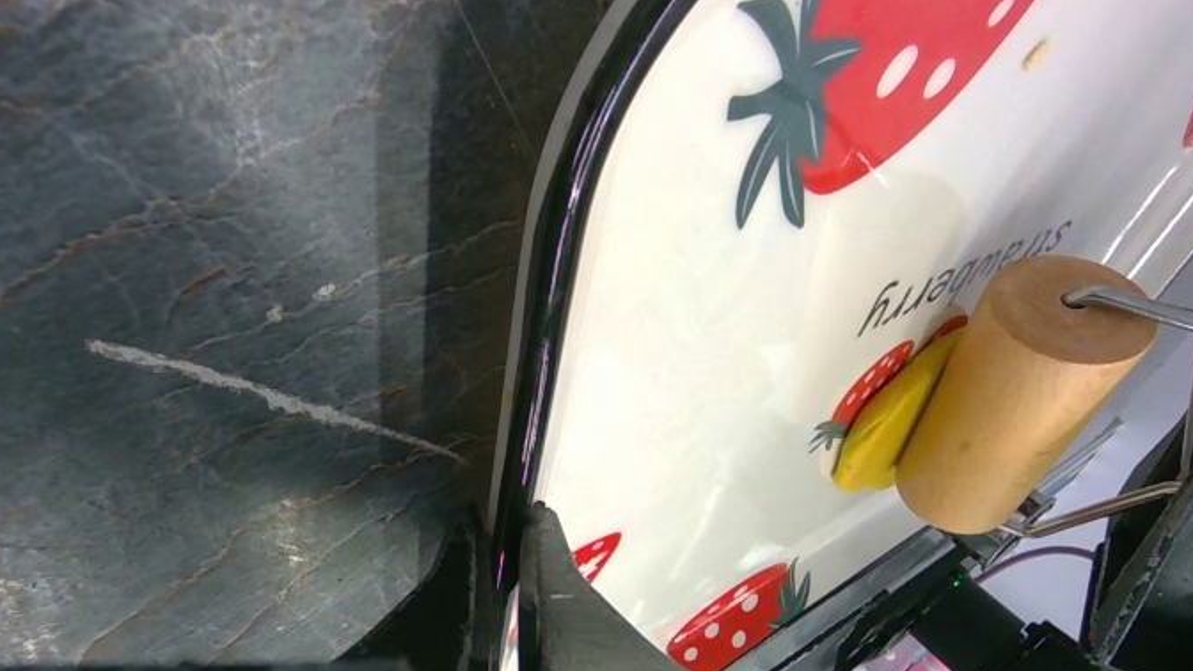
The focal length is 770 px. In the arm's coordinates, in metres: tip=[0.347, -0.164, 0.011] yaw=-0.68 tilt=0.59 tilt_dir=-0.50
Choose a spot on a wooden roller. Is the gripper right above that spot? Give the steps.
Wooden roller: at (1041, 359)
Going straight down, the gripper lands at: (492, 501)
Error right in the picture ≈ 0.146 m
Error up in the picture ≈ -0.008 m (as if seen from straight overhead; perspective puts the point's pixel above the landing spot)
Picture right, in the arm's axes = (cos(yaw), sin(yaw)) = (cos(-0.68), sin(-0.68)) = (0.778, -0.629)
Picture up, in the arm's axes = (-sin(yaw), cos(yaw)) = (0.629, 0.778)
Move = error right × picture right + error up × picture up = 0.146 × (0.778, -0.629) + (-0.008) × (0.629, 0.778) = (0.109, -0.098) m
Target = tip + move = (0.347, -0.164) + (0.109, -0.098) = (0.456, -0.262) m
Length of the move = √(0.109² + (-0.098)²) = 0.147 m
Lined up (within 0.02 m)? 0.147 ≥ 0.02, so no
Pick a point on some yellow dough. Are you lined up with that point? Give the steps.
Yellow dough: at (879, 432)
Going straight down, the gripper lands at: (492, 501)
Error right in the picture ≈ 0.142 m
Error up in the picture ≈ -0.056 m (as if seen from straight overhead; perspective puts the point's pixel above the landing spot)
Picture right, in the arm's axes = (cos(yaw), sin(yaw)) = (cos(-0.68), sin(-0.68)) = (0.778, -0.629)
Picture up, in the arm's axes = (-sin(yaw), cos(yaw)) = (0.629, 0.778)
Move = error right × picture right + error up × picture up = 0.142 × (0.778, -0.629) + (-0.056) × (0.629, 0.778) = (0.075, -0.133) m
Target = tip + move = (0.347, -0.164) + (0.075, -0.133) = (0.422, -0.297) m
Length of the move = √(0.075² + (-0.133)²) = 0.153 m
Lined up (within 0.02 m)? 0.153 ≥ 0.02, so no
